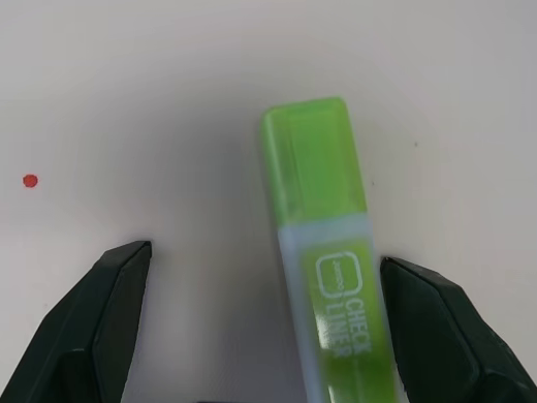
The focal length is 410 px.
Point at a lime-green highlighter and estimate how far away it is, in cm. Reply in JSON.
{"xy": [324, 235], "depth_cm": 10.9}
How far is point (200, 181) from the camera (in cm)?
12.3
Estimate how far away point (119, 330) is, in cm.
9.3
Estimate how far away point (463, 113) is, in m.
0.122
